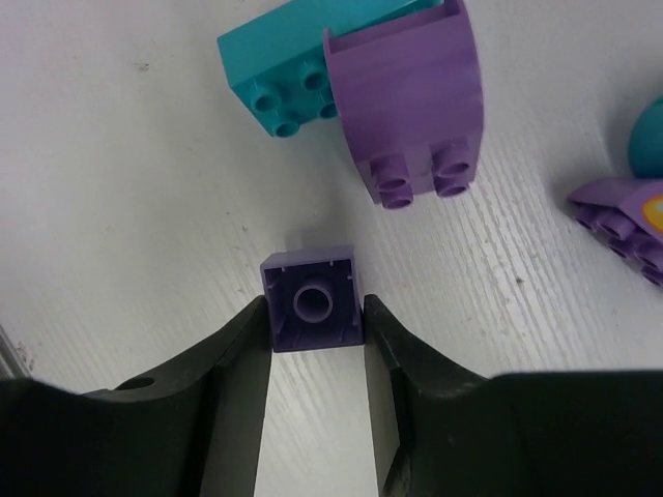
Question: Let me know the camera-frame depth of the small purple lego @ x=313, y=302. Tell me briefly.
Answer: 143 mm.

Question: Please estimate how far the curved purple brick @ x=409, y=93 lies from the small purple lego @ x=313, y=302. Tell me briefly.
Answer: About 79 mm.

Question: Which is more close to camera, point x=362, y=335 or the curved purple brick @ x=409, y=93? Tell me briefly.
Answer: It's the curved purple brick @ x=409, y=93.

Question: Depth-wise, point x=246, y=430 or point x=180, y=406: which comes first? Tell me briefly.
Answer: Point x=180, y=406 is in front.

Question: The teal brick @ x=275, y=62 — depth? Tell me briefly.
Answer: It's roughly 113 mm from the lens.

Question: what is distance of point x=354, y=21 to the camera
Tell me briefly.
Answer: Approximately 109 mm.

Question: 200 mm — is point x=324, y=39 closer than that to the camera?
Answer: Yes

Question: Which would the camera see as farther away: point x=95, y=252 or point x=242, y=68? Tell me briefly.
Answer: Probably point x=95, y=252.

